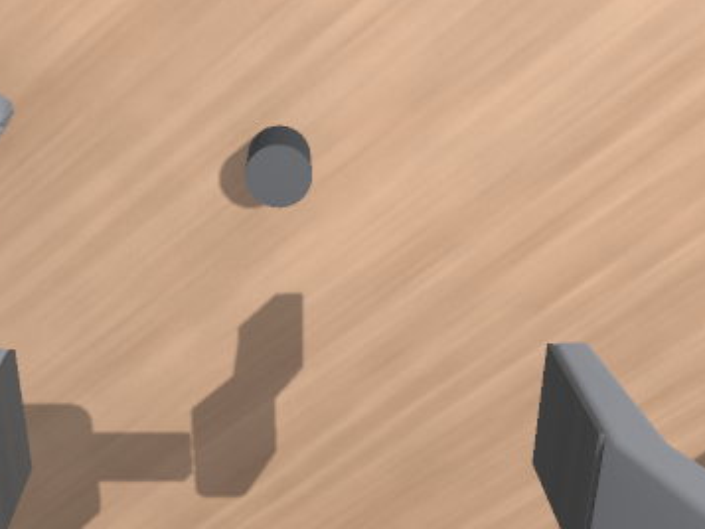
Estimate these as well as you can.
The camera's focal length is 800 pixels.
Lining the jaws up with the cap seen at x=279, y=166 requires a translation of 0.000 m to the left and 0.013 m up.
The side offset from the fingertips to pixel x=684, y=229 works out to 0.112 m to the right.
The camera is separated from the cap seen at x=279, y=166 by 0.200 m.
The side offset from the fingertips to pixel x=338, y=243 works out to 0.016 m to the right.
